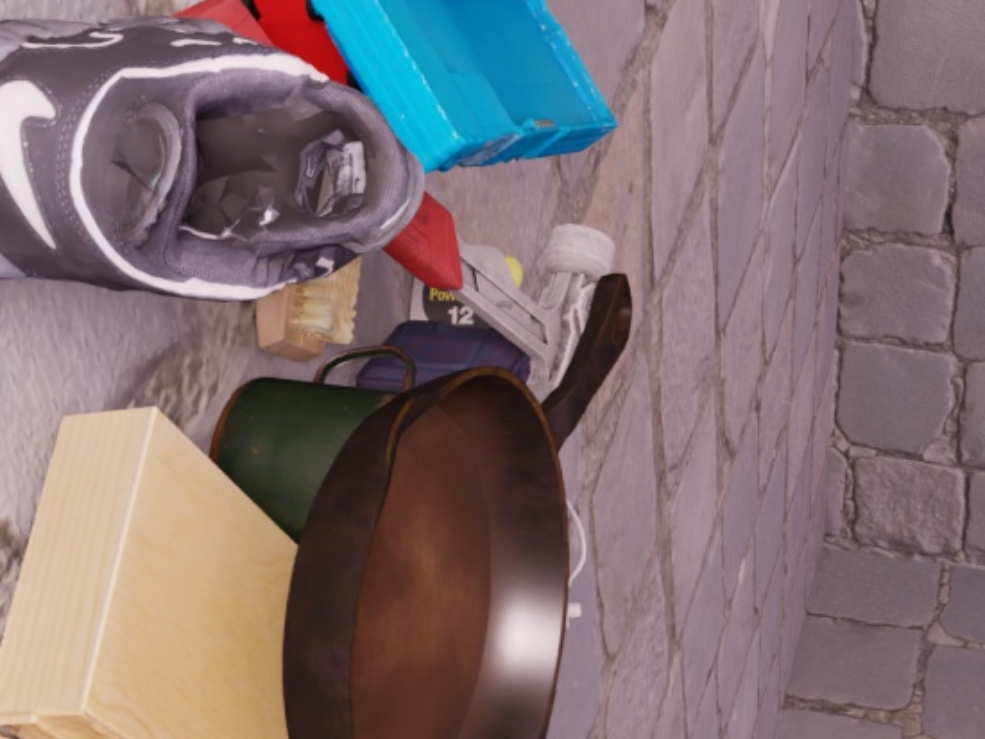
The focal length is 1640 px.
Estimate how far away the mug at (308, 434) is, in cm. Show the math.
Edges: (395, 346), (267, 515)
True span: about 9.8 cm
Span in pixels = sqrt((395 - 267)^2 + (515 - 346)^2) = 212 px
Distance = focal length * true span / span in pixels = 1640 * 9.8 / 212 = 75.8 cm
